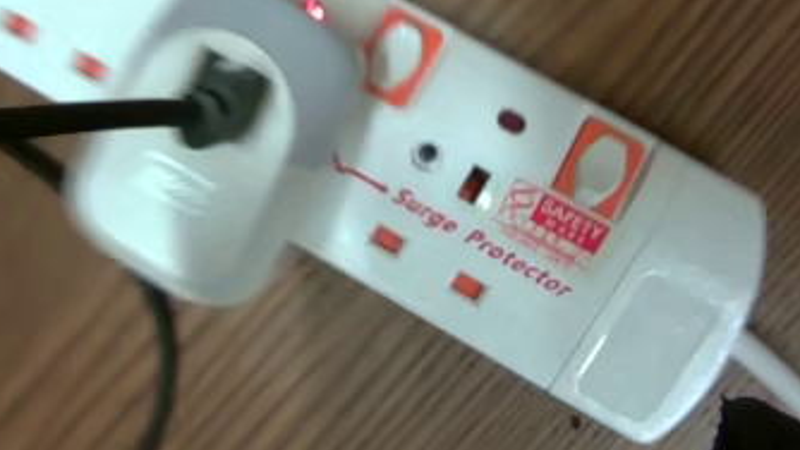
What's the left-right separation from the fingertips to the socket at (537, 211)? 46 millimeters right
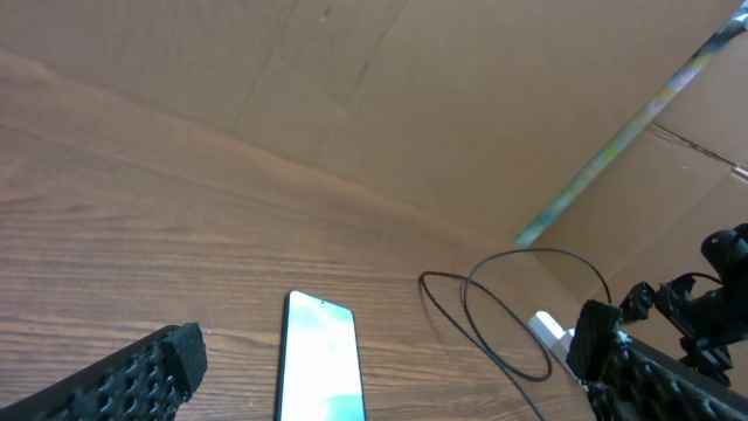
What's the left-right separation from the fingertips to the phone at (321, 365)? 45 millimeters left
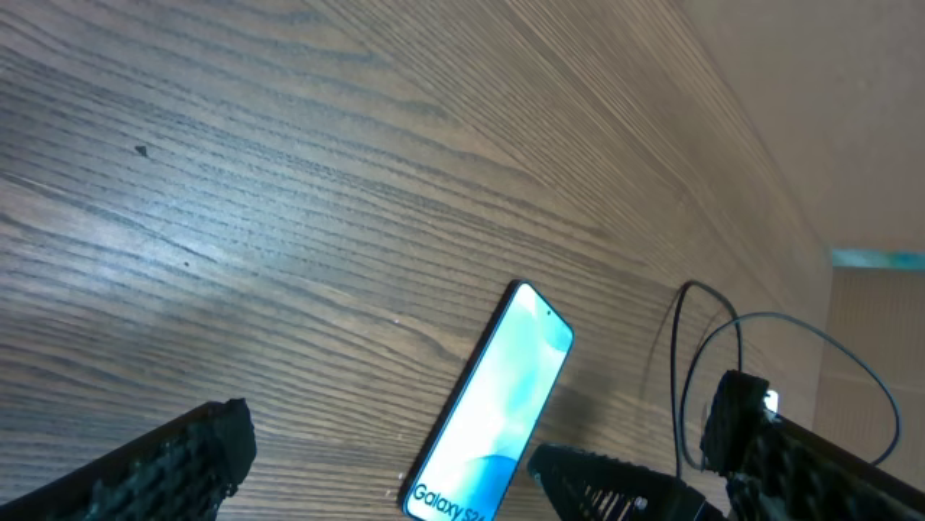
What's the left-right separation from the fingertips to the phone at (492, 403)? 19 millimeters right
